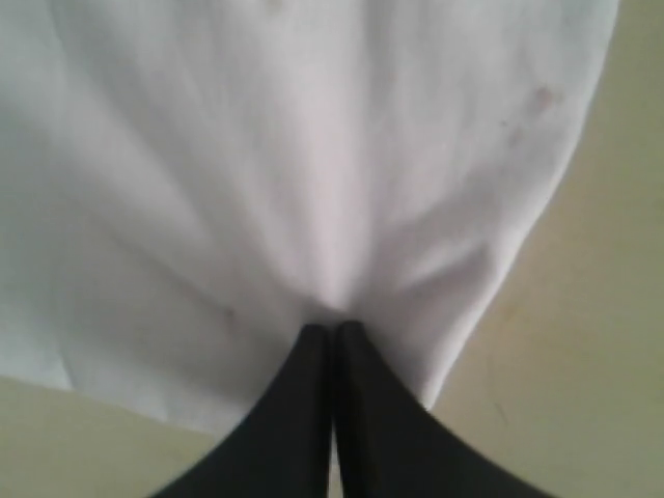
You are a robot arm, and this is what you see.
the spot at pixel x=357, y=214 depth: 0.12 m
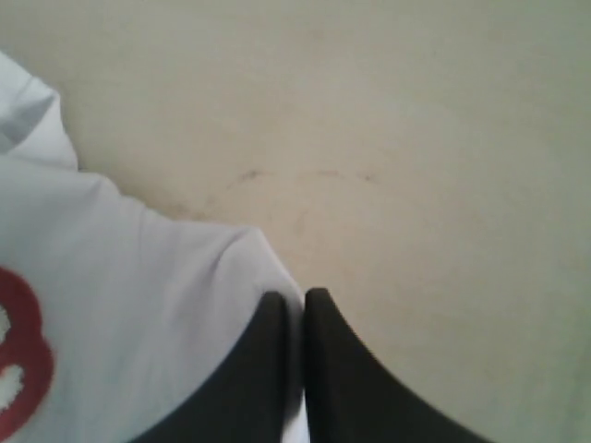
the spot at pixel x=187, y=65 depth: 0.20 m
